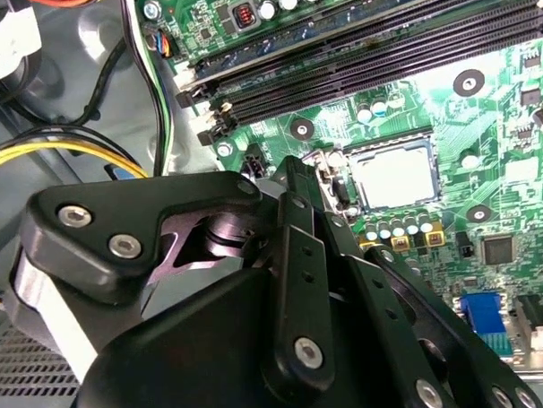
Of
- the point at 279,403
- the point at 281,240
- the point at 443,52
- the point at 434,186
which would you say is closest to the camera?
the point at 279,403

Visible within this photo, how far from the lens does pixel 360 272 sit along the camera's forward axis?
97mm

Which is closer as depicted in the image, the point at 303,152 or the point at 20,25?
the point at 20,25

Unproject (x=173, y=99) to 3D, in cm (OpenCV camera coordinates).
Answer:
(-5.3, -5.6, 18.9)

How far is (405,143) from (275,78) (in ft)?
0.227

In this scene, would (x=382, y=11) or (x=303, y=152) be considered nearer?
(x=382, y=11)

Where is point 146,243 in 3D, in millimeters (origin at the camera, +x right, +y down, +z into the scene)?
(-27, 8, 76)

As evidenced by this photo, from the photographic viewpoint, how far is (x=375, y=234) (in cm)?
20.3

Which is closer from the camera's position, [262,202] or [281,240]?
[281,240]

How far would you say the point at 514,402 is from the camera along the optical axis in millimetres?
79

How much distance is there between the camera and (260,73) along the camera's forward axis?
159 millimetres

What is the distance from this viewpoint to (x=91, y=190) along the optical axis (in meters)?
0.082

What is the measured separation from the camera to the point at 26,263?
72mm

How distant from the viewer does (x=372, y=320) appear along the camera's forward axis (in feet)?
0.269

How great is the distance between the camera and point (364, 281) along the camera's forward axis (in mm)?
93

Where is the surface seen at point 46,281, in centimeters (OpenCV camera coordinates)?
(-4.5, 1.6, 7.1)

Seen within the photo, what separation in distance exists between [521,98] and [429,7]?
0.059 meters

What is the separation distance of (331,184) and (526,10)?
10.5cm

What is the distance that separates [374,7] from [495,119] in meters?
0.083

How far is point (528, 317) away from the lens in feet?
0.699

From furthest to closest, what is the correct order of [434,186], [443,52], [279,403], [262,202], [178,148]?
[178,148] → [434,186] → [443,52] → [262,202] → [279,403]

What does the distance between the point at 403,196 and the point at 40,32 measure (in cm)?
20.5

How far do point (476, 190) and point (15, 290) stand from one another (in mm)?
196
